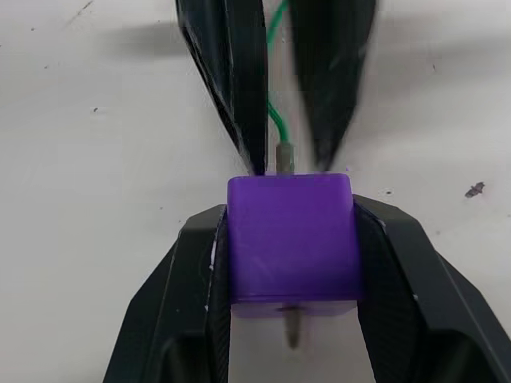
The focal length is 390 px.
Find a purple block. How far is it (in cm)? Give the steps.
Position in the image: (291, 222)
Edges: (229, 247), (356, 242)
Span in the image = sqrt((356 - 229)**2 + (247 - 242)**2) = 127 px
Actual span ~ 2.7 cm
Depth = focal length * actual span / span in the image = 390 * 2.7 / 127 = 8.3 cm
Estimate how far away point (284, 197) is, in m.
0.087
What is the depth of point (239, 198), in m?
0.087
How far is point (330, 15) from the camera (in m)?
0.090
